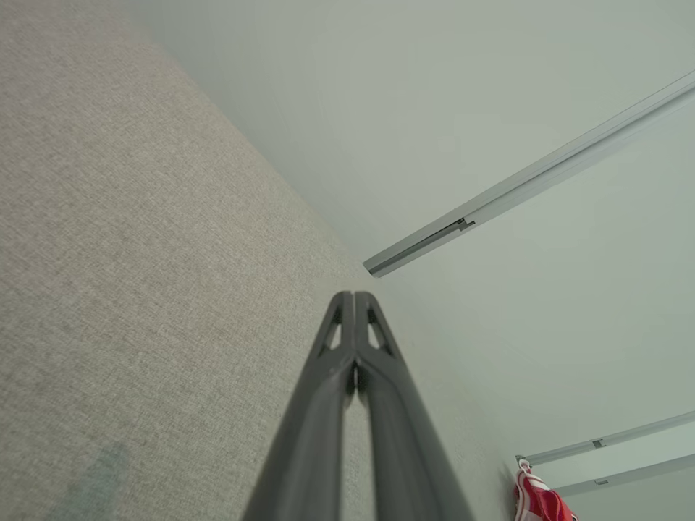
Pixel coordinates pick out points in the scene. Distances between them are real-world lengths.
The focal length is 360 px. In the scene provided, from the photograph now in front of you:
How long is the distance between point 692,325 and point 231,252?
47.68 inches

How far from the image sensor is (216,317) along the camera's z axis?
239mm

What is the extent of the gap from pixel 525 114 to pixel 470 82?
122 millimetres

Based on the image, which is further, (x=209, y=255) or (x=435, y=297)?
(x=435, y=297)

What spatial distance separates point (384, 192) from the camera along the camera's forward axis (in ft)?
2.469

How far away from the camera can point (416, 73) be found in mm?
627

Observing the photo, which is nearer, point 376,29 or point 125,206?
point 125,206

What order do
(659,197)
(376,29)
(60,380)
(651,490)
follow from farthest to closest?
(651,490) → (659,197) → (376,29) → (60,380)

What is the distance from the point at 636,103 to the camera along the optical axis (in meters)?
0.619

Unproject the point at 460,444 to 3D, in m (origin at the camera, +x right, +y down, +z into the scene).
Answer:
(0.154, 0.252, 0.460)

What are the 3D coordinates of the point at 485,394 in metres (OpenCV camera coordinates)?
(0.446, 0.432, 1.096)

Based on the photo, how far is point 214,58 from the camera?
2.085 ft

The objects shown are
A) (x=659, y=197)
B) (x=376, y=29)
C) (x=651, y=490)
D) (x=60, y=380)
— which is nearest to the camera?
(x=60, y=380)

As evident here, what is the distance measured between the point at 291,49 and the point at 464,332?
0.782 meters

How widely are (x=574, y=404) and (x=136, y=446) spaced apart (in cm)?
131.6

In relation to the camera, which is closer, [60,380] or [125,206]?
[60,380]

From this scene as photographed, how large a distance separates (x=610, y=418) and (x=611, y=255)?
0.700 m

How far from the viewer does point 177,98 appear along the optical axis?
1.125 ft

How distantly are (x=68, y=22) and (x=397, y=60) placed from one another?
484mm

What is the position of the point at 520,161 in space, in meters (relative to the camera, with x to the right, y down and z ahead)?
(0.349, -0.198, 0.697)

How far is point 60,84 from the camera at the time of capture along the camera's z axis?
23.6cm

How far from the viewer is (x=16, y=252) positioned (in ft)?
0.541

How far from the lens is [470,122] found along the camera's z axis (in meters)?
0.665
